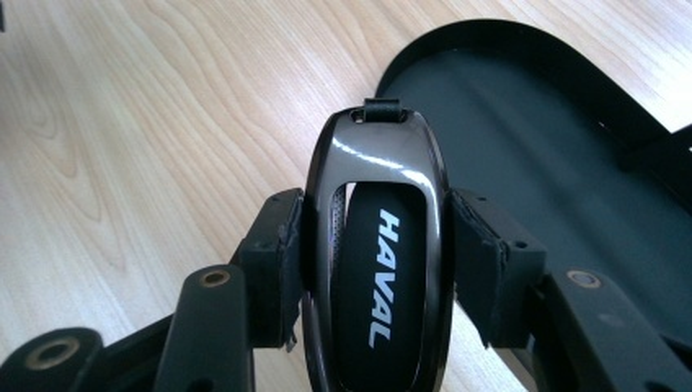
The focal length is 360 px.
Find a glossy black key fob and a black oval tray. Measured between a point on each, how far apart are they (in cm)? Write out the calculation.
Glossy black key fob: pixel (376, 245), depth ≈ 8.3 cm
Black oval tray: pixel (529, 129), depth ≈ 24.5 cm
Gap in the image plane ≈ 13.4 cm
Depth gap = 24.5 - 8.3 = 16.2 cm
Distance = sqrt(gap in the image plane^2 + depth gap^2) = sqrt(13.4^2 + 16.2^2) = 21.0 cm
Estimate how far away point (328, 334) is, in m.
0.084
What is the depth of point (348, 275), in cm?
8.3
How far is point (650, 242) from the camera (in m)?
0.221
